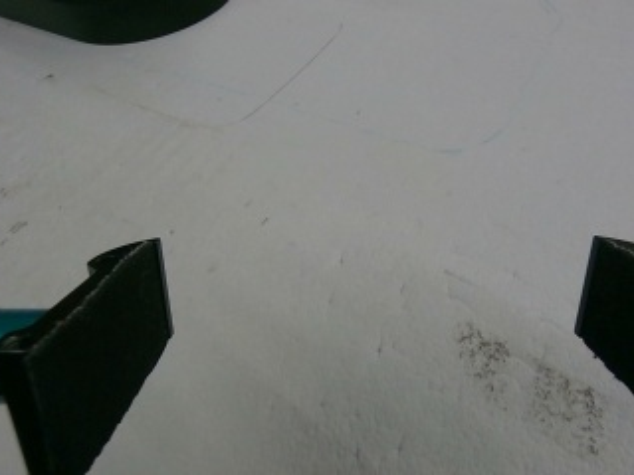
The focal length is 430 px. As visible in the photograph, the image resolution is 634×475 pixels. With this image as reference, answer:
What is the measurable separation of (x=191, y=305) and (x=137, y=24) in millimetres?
242

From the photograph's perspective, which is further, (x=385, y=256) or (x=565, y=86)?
(x=565, y=86)

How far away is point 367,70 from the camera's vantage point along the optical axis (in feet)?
0.859

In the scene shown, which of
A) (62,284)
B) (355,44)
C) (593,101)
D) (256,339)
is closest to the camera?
(256,339)

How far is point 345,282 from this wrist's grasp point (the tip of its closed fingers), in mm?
63

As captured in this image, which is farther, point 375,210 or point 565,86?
point 565,86

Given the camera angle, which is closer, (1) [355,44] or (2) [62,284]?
(2) [62,284]

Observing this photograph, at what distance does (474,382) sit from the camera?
5.67 inches

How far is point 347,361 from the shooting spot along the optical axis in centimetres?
15.4

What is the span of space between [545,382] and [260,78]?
22.7cm

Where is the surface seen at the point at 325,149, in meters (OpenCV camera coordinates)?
(0.005, -0.046, 0.223)

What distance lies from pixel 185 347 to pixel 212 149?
11.4 centimetres

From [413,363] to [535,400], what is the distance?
41 millimetres

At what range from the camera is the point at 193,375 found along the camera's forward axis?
6.23 inches

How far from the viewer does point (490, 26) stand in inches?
10.91

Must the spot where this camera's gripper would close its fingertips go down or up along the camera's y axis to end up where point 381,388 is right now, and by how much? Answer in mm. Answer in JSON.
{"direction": "down", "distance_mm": 44}

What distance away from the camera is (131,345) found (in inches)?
3.10

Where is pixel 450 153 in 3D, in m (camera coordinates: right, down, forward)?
(0.066, -0.042, 0.211)

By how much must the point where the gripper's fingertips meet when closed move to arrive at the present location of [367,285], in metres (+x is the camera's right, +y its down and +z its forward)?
(0.009, 0.011, 0.059)

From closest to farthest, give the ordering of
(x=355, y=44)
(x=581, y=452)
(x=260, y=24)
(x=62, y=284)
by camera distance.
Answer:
(x=581, y=452) < (x=62, y=284) < (x=355, y=44) < (x=260, y=24)

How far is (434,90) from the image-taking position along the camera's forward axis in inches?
9.54

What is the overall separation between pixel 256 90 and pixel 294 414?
0.633ft

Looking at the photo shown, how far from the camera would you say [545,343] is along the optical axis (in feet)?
0.491

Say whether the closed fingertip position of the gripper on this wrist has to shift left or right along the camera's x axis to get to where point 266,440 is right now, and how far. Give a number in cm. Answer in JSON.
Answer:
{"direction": "left", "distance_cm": 2.8}

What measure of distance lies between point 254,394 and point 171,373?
0.110 feet

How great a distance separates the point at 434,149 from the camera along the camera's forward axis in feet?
0.703

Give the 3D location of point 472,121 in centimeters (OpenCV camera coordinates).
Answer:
(8.2, -6.1, 22.3)
